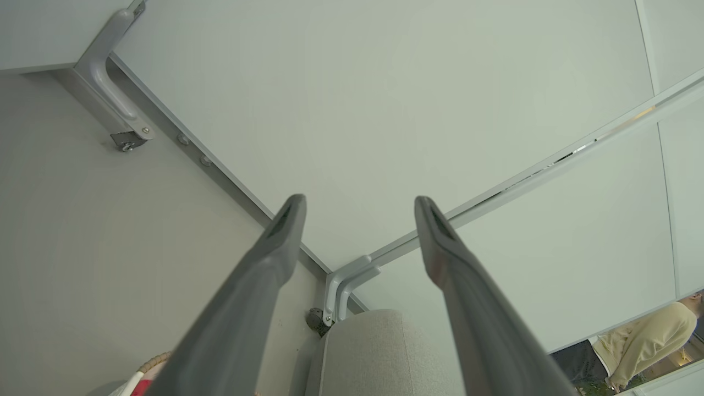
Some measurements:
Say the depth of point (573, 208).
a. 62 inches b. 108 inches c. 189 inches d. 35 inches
d.
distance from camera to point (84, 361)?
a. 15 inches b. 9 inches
a.
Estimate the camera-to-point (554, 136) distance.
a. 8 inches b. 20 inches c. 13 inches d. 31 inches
d.
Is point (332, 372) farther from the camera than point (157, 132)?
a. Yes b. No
b.
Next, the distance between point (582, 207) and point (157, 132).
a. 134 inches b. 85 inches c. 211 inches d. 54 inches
d.
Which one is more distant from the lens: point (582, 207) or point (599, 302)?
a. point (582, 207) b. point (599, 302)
b.
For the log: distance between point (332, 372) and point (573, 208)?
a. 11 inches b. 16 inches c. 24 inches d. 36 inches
d.
